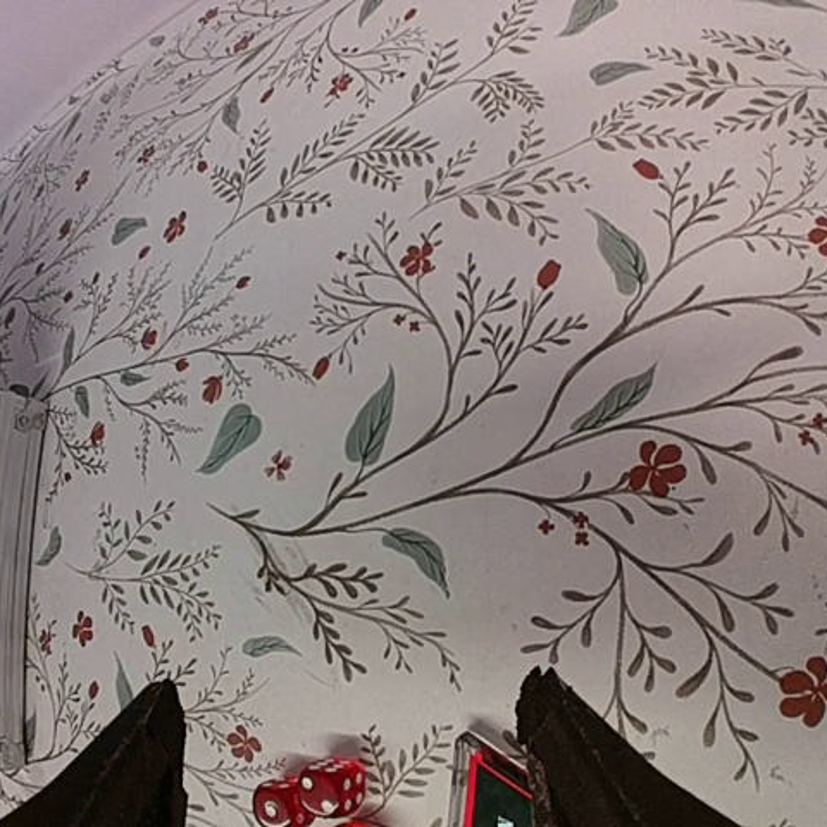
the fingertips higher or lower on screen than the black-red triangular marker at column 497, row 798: higher
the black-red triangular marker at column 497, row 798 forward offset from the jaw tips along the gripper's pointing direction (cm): 1.4
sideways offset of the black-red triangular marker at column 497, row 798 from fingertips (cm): 4.1 right
